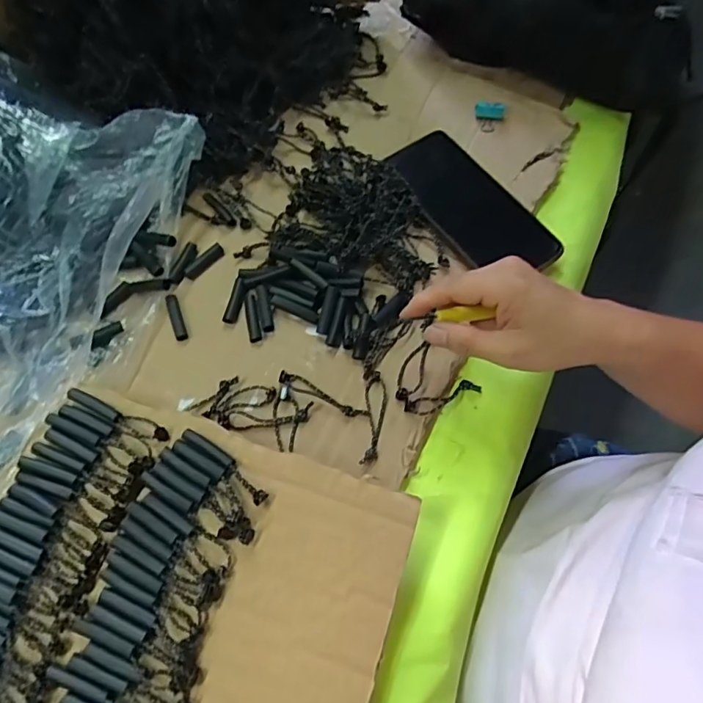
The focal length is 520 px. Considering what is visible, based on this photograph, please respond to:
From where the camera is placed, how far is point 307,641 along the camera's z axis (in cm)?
29.5

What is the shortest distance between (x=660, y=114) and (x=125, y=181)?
0.49 meters

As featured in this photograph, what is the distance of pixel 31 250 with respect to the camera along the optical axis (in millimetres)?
376

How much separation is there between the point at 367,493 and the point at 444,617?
9.5cm

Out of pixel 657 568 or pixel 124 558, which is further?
pixel 124 558

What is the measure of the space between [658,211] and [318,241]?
159.3 centimetres

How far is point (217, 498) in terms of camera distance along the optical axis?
0.32 m

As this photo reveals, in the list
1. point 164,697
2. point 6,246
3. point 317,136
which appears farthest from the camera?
point 317,136

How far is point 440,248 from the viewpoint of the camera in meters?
0.42

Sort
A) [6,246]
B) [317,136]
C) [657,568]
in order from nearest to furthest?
[657,568], [6,246], [317,136]

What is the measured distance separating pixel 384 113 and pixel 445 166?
3.50 inches

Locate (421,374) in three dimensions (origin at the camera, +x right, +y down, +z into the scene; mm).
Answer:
(51, 17, 378)

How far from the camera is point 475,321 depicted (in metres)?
0.35

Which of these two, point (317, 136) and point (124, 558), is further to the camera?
point (317, 136)

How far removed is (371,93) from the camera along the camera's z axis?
1.605ft

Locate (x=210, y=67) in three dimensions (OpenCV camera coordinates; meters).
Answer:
(-0.120, -0.241, 0.436)

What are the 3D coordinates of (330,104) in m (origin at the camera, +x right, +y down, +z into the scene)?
(-0.020, -0.232, 0.483)

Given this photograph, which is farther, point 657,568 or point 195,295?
point 195,295

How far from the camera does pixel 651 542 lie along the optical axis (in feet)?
0.79

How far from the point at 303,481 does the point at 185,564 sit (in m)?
0.08

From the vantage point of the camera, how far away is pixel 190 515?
0.32 m

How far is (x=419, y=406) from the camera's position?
1.219 feet

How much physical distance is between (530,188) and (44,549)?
46.1cm
